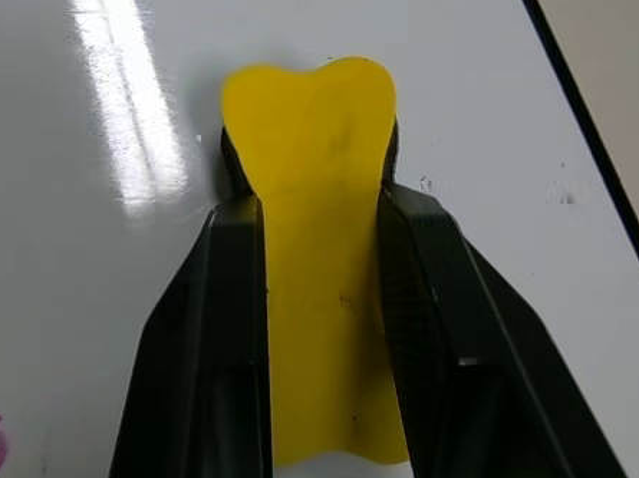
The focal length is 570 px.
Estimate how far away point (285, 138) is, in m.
0.098
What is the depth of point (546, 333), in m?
0.066
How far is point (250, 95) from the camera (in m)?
0.100
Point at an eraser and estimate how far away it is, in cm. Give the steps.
Location: (316, 230)
Endpoints: (304, 70), (359, 455)
Apparent span = sqrt((359 - 304)**2 + (455 - 70)**2) = 389 px
Physical span ~ 6.5 cm
Depth = focal length * physical span / apparent span = 570 * 6.5 / 389 = 9.5 cm
